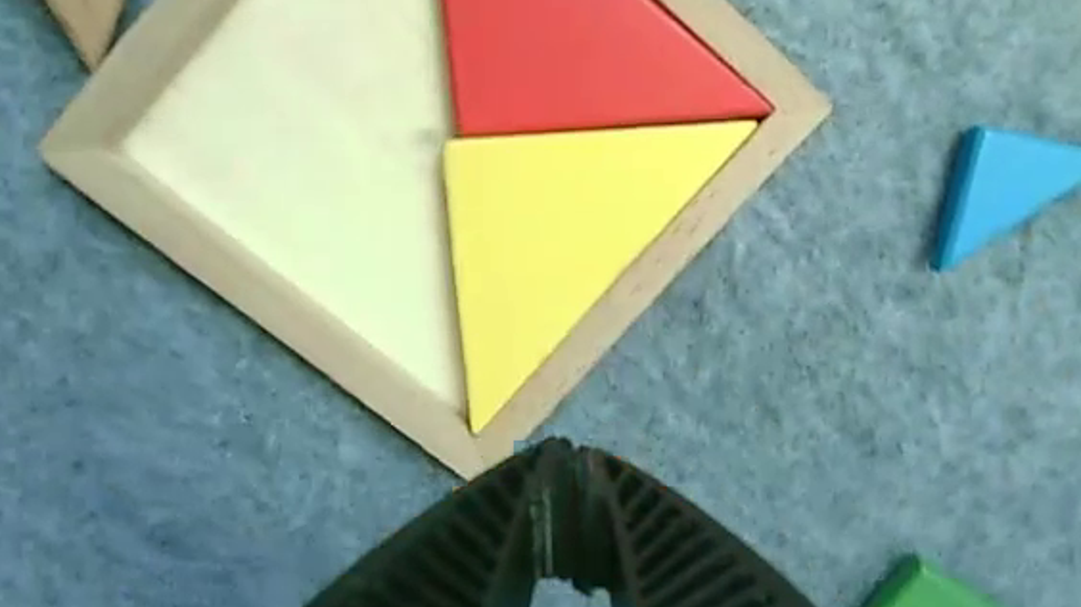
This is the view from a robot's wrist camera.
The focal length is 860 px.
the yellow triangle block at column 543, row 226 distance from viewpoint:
19 cm
